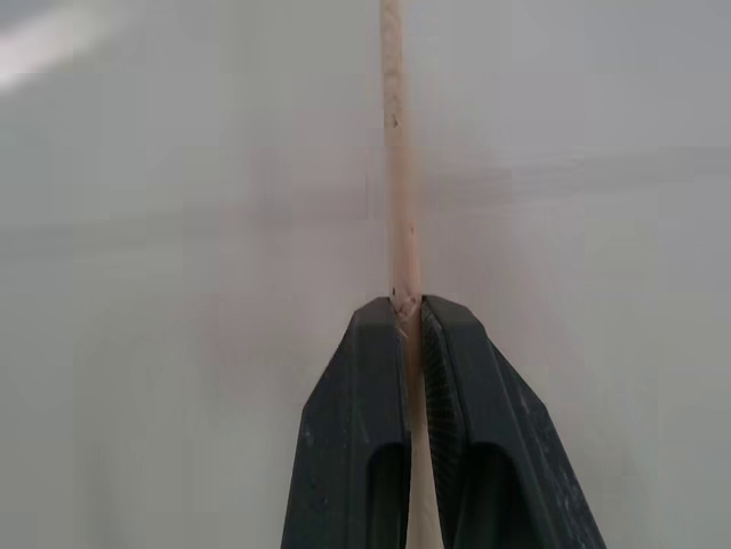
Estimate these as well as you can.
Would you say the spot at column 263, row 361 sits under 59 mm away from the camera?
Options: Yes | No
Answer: No
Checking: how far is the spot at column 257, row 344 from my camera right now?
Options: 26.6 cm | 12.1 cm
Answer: 12.1 cm
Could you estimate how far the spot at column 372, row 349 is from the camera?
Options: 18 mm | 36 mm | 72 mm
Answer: 72 mm
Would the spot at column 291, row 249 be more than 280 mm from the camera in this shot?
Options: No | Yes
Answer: No
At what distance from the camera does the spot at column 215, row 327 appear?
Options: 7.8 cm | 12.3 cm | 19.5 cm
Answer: 12.3 cm
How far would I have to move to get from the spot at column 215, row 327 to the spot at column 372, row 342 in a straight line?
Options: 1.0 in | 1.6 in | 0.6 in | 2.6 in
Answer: 2.6 in
